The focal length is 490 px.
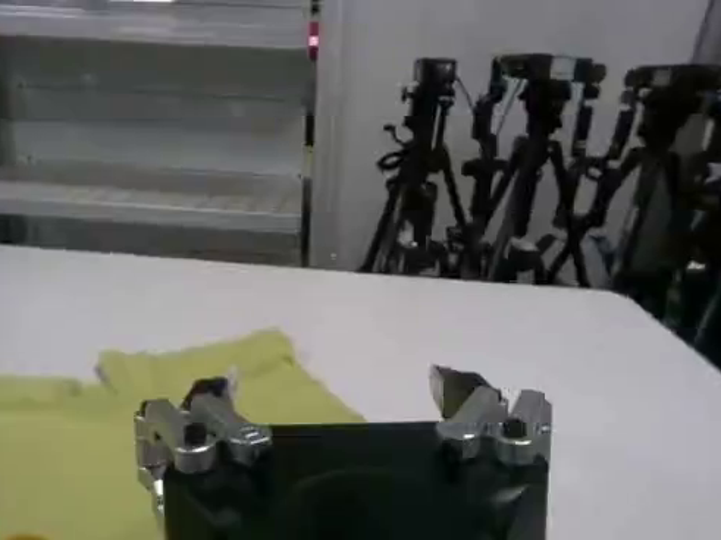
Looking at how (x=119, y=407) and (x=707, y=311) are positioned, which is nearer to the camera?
(x=119, y=407)

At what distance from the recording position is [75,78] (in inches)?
50.06

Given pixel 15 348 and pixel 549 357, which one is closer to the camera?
pixel 15 348

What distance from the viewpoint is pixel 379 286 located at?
1.815ft

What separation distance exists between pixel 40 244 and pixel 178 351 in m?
1.299

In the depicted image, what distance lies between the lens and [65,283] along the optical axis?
49.2cm

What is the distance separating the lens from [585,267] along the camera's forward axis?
128.2 centimetres

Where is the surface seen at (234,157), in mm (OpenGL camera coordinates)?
(-356, 315, -1351)

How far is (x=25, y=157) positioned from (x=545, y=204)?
1.450m

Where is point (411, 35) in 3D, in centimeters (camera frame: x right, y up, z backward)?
(14.4, 66.6, -140.7)

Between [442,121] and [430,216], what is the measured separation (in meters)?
0.191

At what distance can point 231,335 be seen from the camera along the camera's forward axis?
0.424 metres

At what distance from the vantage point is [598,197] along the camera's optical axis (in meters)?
1.297

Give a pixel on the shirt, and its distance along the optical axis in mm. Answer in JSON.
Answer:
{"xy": [15, 427], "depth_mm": 288}

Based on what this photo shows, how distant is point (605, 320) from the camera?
51.9cm

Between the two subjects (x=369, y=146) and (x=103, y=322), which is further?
(x=369, y=146)

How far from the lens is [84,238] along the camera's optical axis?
138.3 cm

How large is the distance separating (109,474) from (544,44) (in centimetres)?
155.6
